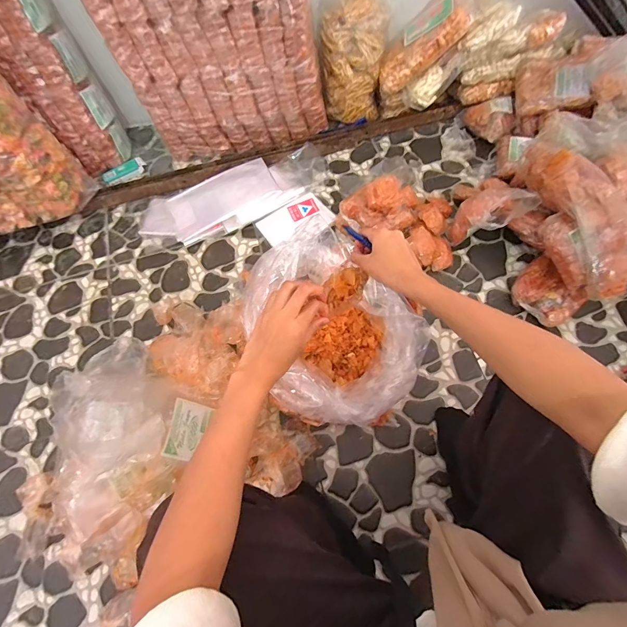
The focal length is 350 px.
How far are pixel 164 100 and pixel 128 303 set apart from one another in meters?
0.508

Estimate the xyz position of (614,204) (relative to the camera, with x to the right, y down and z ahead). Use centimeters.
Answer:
(56.0, -20.2, 63.1)

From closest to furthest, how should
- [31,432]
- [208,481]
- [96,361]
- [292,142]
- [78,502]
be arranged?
[208,481] → [78,502] → [96,361] → [31,432] → [292,142]

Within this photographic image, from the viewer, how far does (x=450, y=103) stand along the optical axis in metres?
1.018

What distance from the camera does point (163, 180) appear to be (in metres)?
0.978

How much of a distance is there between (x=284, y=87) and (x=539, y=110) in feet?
2.104

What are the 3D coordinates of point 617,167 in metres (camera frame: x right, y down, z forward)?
(0.600, -0.286, 0.669)

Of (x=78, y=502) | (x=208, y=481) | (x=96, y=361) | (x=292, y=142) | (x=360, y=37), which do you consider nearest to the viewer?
(x=208, y=481)

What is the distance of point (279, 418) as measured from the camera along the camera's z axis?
2.425 feet

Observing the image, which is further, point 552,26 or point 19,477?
point 552,26

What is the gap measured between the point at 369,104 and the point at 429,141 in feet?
0.653

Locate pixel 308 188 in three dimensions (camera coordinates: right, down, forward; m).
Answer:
(-0.013, -0.332, 0.942)

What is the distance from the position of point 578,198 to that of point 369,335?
473mm

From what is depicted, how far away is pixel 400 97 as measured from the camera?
950 millimetres

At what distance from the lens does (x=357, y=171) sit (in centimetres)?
98.1

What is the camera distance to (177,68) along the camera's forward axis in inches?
32.69

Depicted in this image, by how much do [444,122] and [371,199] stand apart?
1.455ft

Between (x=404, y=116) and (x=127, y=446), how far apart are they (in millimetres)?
1061

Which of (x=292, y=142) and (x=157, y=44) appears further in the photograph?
(x=292, y=142)

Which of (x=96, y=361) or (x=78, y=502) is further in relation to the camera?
(x=96, y=361)

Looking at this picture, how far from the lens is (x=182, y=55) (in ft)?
2.666

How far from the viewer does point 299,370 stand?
601 mm

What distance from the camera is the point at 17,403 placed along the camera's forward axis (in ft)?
2.591
